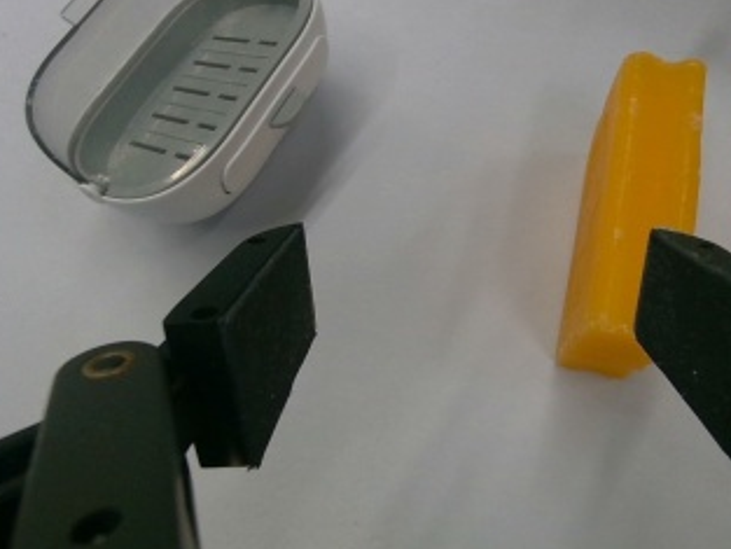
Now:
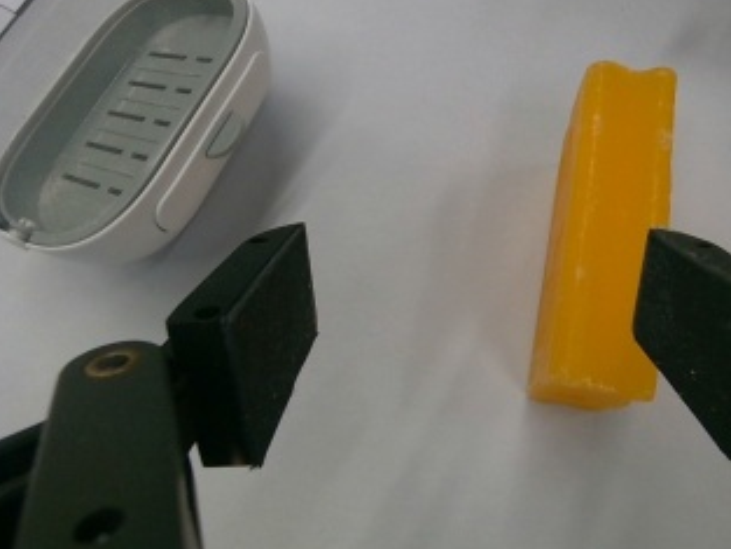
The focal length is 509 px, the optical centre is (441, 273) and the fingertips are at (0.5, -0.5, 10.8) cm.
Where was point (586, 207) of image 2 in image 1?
[624, 177]
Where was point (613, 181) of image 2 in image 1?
[648, 155]
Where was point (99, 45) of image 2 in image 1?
[169, 27]
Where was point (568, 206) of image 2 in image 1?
[606, 178]
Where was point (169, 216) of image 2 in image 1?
[234, 178]
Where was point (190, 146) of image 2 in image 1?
[258, 114]
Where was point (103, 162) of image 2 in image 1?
[170, 130]
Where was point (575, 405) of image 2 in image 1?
[603, 372]
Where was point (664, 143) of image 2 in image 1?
[694, 124]
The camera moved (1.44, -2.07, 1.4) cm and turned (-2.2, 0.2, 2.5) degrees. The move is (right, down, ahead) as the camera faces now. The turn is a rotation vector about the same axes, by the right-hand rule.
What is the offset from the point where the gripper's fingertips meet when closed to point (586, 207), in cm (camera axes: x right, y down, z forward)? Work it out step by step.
Same point in image 1: (624, 177)
Lens distortion: small
Corrected for the turn = (624, 177) rotated by (2.2, -0.2, -2.5) degrees = (619, 149)
Disparity in y = 149 - 207 = -58 px
Pixels from centre = 149 - 273 = -124 px
Depth = (focal length * move down - pixels from centre * move ahead) / disparity = (509 * (-2.07) - (-124) * 1.4) / (-58) = (-1053.63 - (-173.6)) / (-58) = -880.03 / (-58) = 15.2 cm
Right of the camera = (x - centre x) * depth / focal length = (586 - 441) * 15.2 / 509 = 4.3 cm
Down from the camera = (y - centre y) * depth / focal length = (207 - 273) * 15.2 / 509 = -2.0 cm
Offset = (right, down, depth) - fingertips = (4.3, -2.0, 15.2) - (0.5, -0.5, 10.8) = (3.8, -1.5, 4.4) cm
Between the fingers? no
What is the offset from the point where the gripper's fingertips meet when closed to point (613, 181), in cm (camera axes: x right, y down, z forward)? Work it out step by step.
Same point in image 1: (648, 155)
Lens distortion: small
Corrected for the turn = (648, 155) rotated by (2.2, -0.2, -2.5) degrees = (642, 125)
Disparity in y = 125 - 181 = -56 px
Pixels from centre = 125 - 273 = -148 px
Depth = (focal length * move down - pixels from centre * move ahead) / disparity = (509 * (-2.07) - (-148) * 1.4) / (-56) = (-1053.63 - (-207.2)) / (-56) = -846.43 / (-56) = 15.1 cm
Right of the camera = (x - centre x) * depth / focal length = (613 - 441) * 15.1 / 509 = 5.1 cm
Down from the camera = (y - centre y) * depth / focal length = (181 - 273) * 15.1 / 509 = -2.7 cm
Offset = (right, down, depth) - fingertips = (5.1, -2.7, 15.1) - (0.5, -0.5, 10.8) = (4.6, -2.2, 4.3) cm
Between the fingers? no
